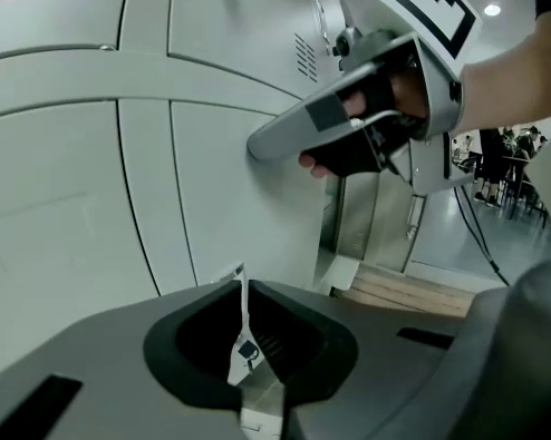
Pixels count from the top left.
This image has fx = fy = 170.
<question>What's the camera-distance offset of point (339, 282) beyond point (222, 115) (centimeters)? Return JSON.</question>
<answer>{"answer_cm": 60.2}</answer>
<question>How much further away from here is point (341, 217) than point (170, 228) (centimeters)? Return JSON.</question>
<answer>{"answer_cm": 52.3}</answer>
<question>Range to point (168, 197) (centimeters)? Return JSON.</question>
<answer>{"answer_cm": 9.9}</answer>
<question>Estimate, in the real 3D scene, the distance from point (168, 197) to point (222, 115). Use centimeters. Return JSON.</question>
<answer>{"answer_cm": 7.8}</answer>
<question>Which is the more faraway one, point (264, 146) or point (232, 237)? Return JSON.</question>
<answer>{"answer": "point (232, 237)"}</answer>
